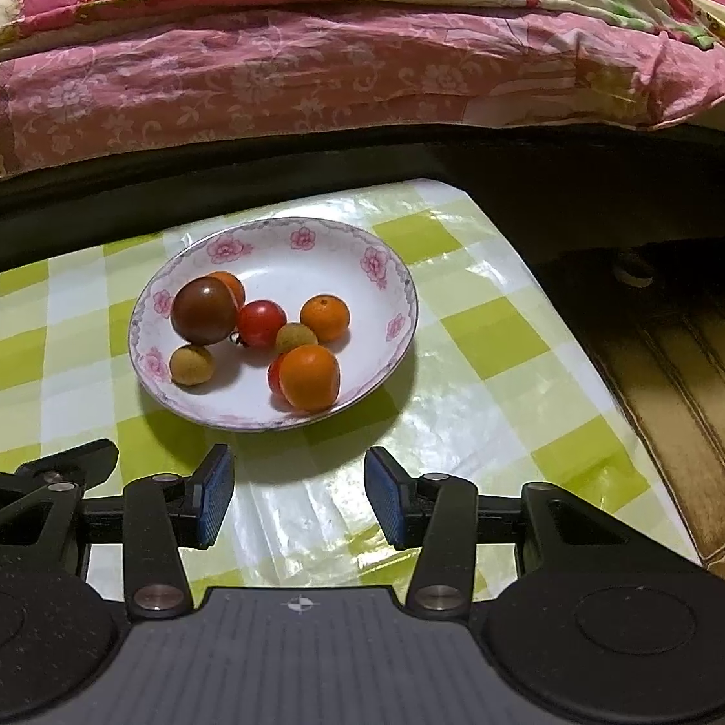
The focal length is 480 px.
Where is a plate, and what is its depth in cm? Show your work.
Pixel: (384, 286)
Endpoints: (128, 335), (419, 314)
Span in pixels = sqrt((419 - 128)^2 + (335 - 314)^2) = 292 px
Actual span: about 17.7 cm
Distance = focal length * actual span / span in pixels = 480 * 17.7 / 292 = 29.1 cm
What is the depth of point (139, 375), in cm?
26.1
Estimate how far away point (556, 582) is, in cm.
5.3
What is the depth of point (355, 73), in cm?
35.3
